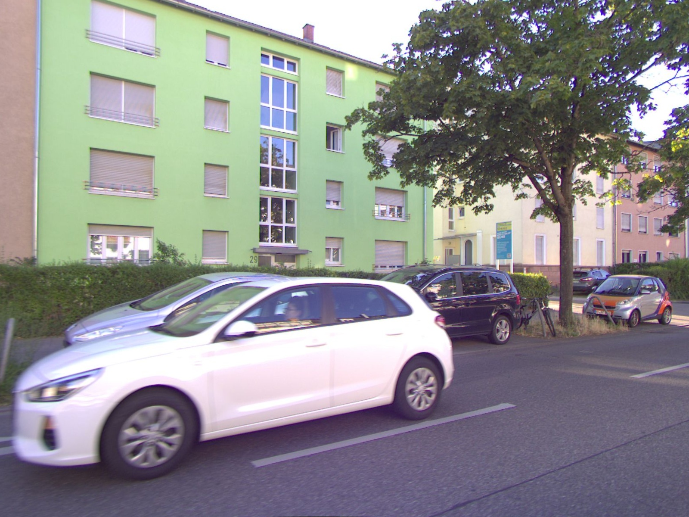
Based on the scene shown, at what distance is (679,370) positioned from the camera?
691 centimetres

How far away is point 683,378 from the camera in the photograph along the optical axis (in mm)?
6435

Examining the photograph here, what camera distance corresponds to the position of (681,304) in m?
20.9

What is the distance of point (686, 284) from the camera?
86.1ft

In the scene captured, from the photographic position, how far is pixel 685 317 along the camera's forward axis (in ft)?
51.2

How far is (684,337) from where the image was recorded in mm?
10736

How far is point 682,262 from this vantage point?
25.9 metres

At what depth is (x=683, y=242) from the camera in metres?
44.5

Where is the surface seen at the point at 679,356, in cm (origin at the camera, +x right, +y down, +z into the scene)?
(615, 175, 816)

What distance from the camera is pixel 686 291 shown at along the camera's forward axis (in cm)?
2650
